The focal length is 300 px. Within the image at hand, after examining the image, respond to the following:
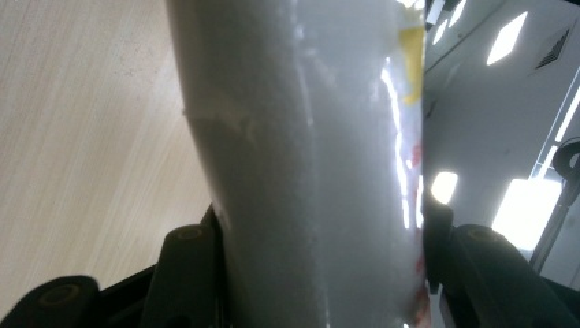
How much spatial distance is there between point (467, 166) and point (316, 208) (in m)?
1.284

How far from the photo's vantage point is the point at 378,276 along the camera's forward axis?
0.066 meters

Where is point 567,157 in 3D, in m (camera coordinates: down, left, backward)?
(-0.014, -0.676, -0.720)

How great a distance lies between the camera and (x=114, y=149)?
0.752ft

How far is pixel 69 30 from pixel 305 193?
173mm

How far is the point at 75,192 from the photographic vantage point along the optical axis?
0.209 meters

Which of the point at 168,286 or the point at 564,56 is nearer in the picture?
the point at 168,286

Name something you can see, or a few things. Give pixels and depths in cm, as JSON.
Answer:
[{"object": "bag", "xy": [308, 164], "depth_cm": 5.9}]

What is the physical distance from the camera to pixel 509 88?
39.16 inches

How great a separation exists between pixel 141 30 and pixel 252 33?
19.5 cm

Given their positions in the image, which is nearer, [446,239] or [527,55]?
[446,239]

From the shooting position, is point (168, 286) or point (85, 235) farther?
point (85, 235)

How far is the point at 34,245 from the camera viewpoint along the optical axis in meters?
0.194

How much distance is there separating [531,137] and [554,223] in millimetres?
263

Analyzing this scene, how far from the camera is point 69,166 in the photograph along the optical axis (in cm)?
19.4

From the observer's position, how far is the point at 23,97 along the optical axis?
0.149 m

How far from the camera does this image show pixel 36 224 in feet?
0.616

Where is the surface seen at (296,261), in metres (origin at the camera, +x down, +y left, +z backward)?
(0.021, -0.001, -0.063)
